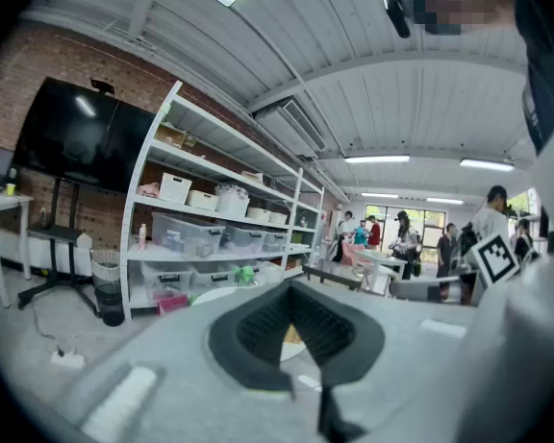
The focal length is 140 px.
What's the depth of point 370,200 in this frame? No need to be exact. -> approx. 18 ft
Looking at this photo, what's the depth of point 160,140? No need to be exact. -> approx. 3 ft
Give the 3D distance separating point 160,140 and point 355,111. No need to be exact. -> approx. 8 ft
